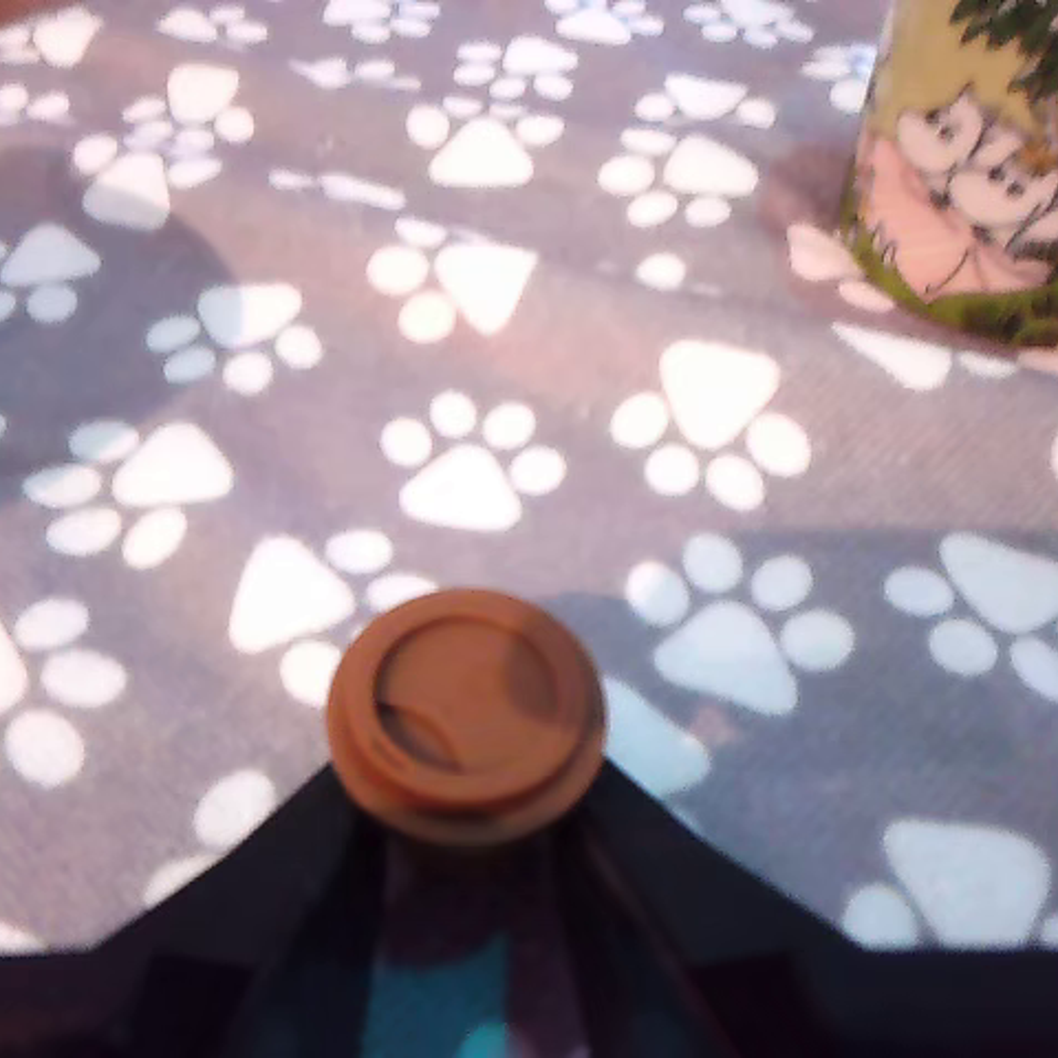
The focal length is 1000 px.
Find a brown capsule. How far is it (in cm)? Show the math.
Pixel: (463, 710)
Opposite edges: (325, 718), (605, 718)
Size in pixels = 605 - 325 = 280 px
True size ≈ 2.9 cm
Depth = focal length * true size / size in pixels = 1000 * 2.9 / 280 = 10.4 cm
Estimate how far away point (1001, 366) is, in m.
0.170
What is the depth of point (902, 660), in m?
0.146
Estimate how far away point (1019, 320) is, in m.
0.186
